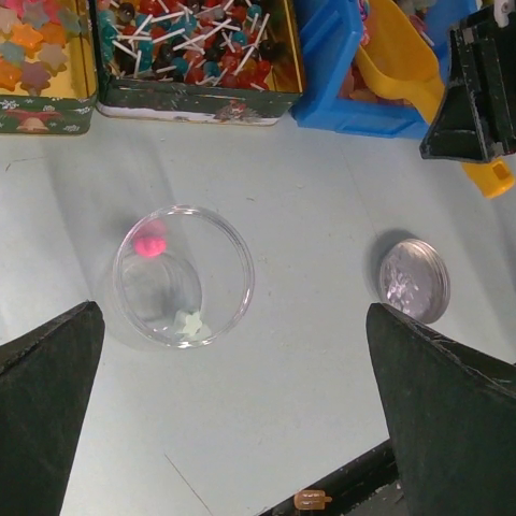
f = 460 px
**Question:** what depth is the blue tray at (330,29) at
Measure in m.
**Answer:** 0.376m.

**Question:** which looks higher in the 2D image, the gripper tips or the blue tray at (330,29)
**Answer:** The blue tray at (330,29).

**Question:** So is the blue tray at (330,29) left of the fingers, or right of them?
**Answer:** Right.

